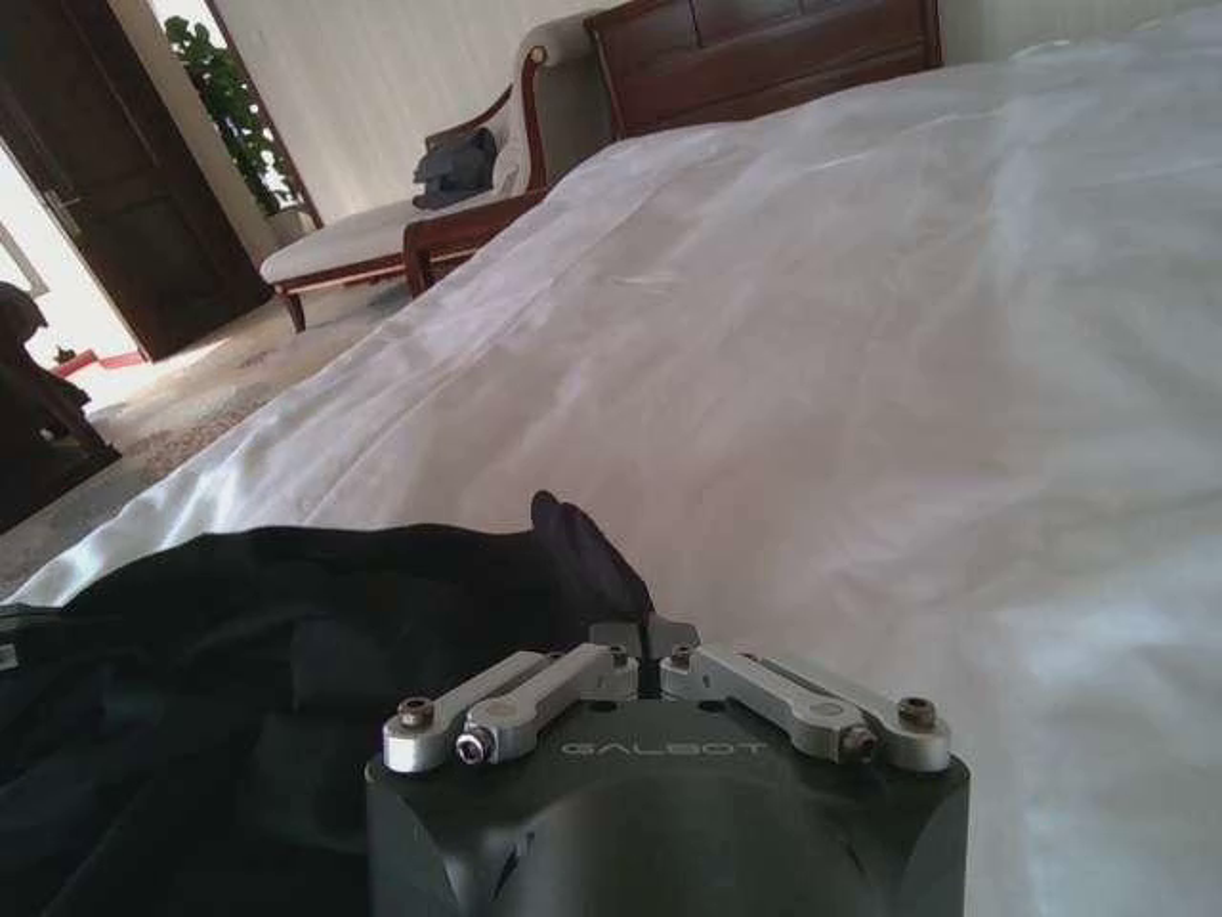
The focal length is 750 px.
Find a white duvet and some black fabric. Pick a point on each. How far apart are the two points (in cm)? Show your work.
White duvet: pixel (863, 354), depth ≈ 43.6 cm
Black fabric: pixel (455, 170), depth ≈ 314.8 cm
Gap in the image plane ≈ 140.3 cm
Depth gap = 314.8 − 43.6 = 271.2 cm
Total distance = √(gap in the image plane² + depth gap²) = √(140.3² + 271.2²) = 305.3 cm
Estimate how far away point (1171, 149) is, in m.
0.521
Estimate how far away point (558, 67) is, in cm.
271.0
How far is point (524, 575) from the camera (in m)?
0.311
